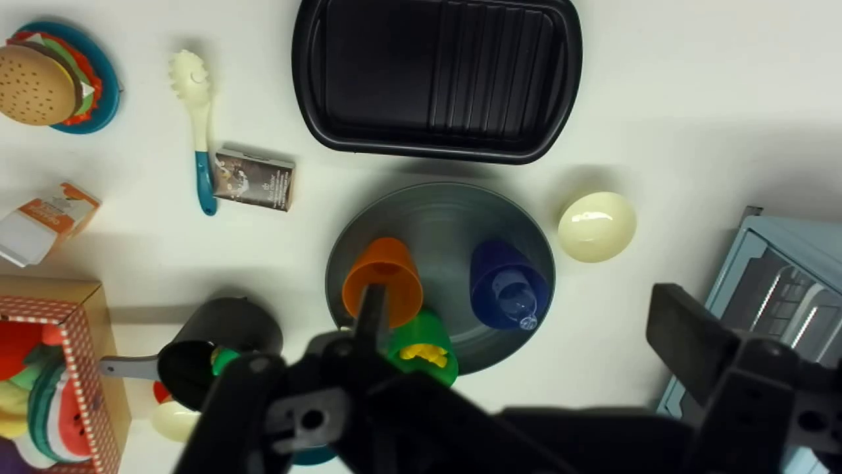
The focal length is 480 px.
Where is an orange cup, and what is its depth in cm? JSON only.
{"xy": [390, 251], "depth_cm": 47.1}
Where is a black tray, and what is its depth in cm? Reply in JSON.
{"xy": [434, 78], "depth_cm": 44.9}
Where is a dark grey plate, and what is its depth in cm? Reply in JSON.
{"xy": [443, 216], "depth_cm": 52.0}
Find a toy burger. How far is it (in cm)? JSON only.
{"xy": [60, 86], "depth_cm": 39.4}
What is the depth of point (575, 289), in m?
0.575
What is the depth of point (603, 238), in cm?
51.6
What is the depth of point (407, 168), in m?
0.498
